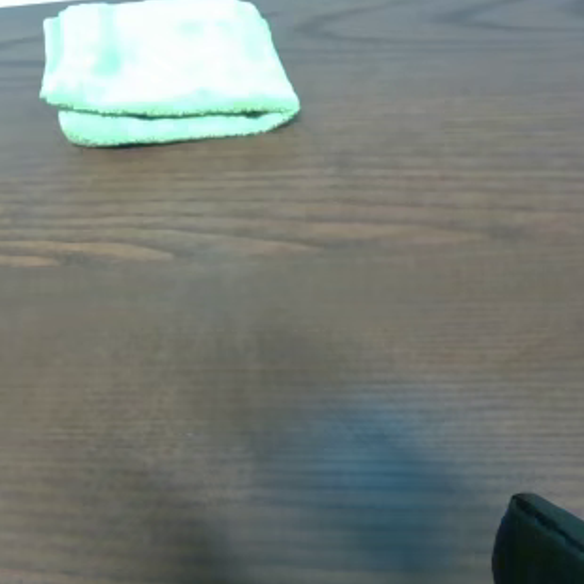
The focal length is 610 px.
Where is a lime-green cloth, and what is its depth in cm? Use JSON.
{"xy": [162, 68], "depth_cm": 37.6}
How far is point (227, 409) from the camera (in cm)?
25.1
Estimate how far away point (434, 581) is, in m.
0.200
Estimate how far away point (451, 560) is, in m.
0.203
